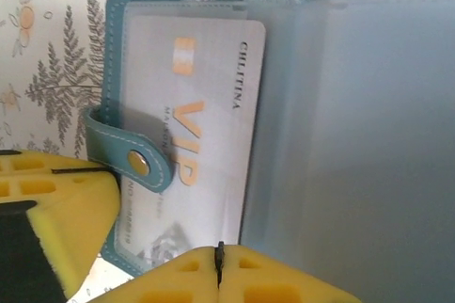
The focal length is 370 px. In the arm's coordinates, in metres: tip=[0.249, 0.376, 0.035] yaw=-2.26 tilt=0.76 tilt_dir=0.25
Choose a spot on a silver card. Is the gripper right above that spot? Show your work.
Silver card: at (201, 135)
Going straight down, the gripper lands at: (243, 250)
Gap right in the picture ≈ -0.012 m
Gap up in the picture ≈ 0.032 m
Picture right, in the arm's axes = (cos(yaw), sin(yaw)) = (cos(-2.26), sin(-2.26)) = (-0.636, -0.772)
Picture up, in the arm's axes = (-sin(yaw), cos(yaw)) = (0.772, -0.636)
Move = gap right * picture right + gap up * picture up = -0.012 * (-0.636, -0.772) + 0.032 * (0.772, -0.636) = (0.032, -0.011) m
Target = tip + move = (0.249, 0.376) + (0.032, -0.011) = (0.281, 0.365) m
Distance to move = sqrt(0.032^2 + (-0.011)^2) = 0.034 m
Lined up (within 0.02 m)? 0.034 >= 0.02, so no
